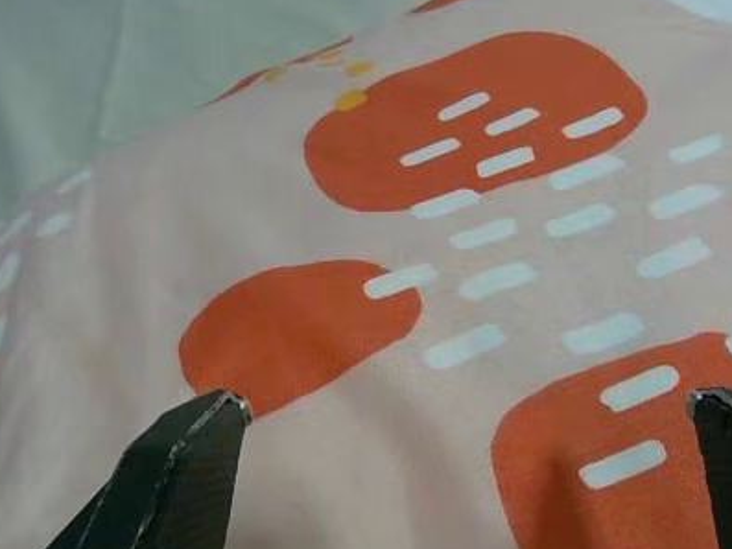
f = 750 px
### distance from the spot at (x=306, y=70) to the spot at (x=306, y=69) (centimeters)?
0.2 cm.

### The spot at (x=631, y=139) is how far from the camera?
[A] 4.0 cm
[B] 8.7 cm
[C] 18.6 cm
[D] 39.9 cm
C

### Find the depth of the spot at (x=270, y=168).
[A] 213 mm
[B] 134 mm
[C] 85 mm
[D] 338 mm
A

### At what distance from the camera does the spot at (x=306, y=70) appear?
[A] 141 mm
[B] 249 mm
B

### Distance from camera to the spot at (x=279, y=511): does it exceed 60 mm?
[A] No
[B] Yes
B

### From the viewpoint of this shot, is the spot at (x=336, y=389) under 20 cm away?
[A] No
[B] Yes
B

